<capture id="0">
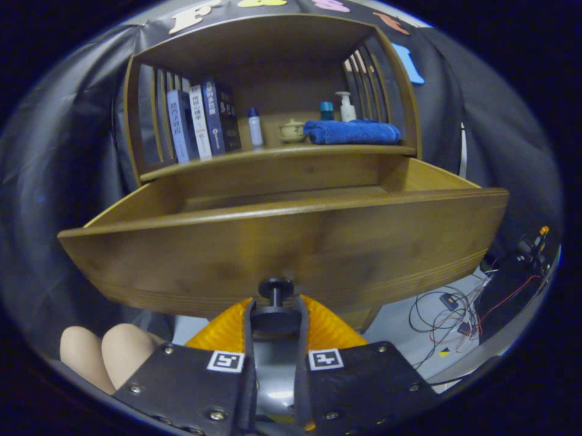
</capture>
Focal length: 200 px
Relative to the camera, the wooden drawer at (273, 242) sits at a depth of thirteen centimetres.
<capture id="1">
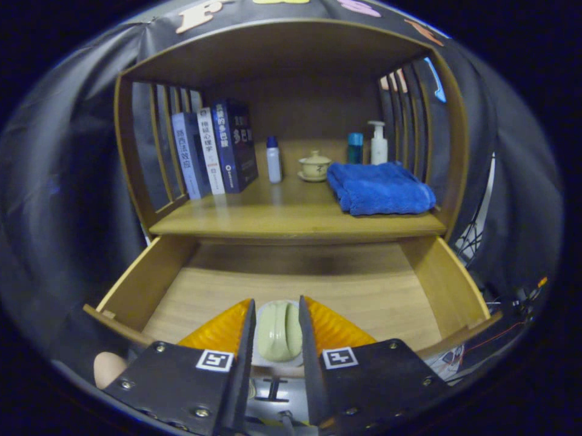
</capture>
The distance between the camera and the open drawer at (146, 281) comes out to twenty-six centimetres.
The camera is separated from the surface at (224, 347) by seven centimetres.
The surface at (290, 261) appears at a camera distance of thirty-nine centimetres.
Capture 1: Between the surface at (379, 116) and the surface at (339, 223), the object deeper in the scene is the surface at (379, 116).
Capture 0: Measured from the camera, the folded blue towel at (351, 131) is thirty-two centimetres away.
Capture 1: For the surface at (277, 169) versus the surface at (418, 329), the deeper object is the surface at (277, 169).
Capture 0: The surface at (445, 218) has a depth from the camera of thirteen centimetres.
